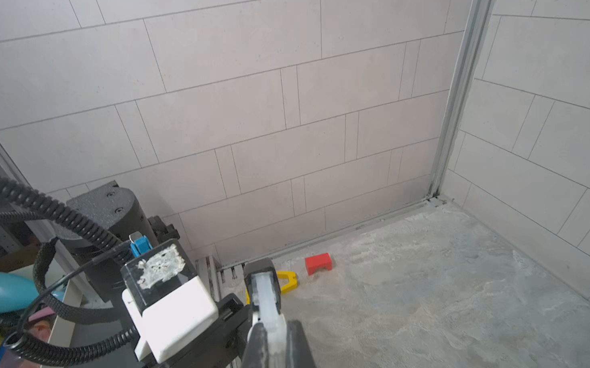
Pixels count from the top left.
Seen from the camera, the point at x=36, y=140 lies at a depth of 464 millimetres.
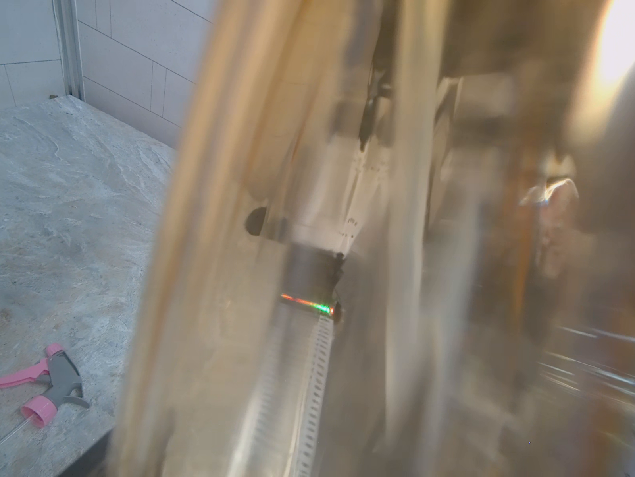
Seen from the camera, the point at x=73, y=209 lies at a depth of 439 millimetres.
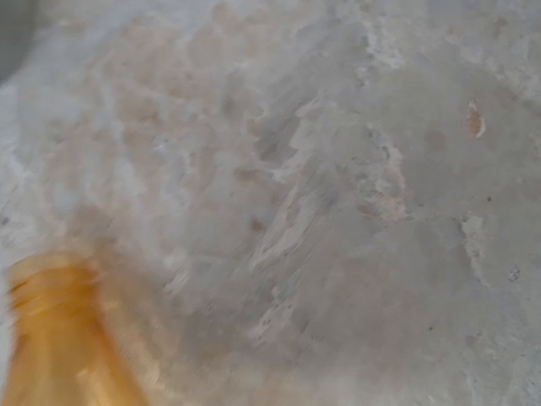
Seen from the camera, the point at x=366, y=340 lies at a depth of 163 millimetres.
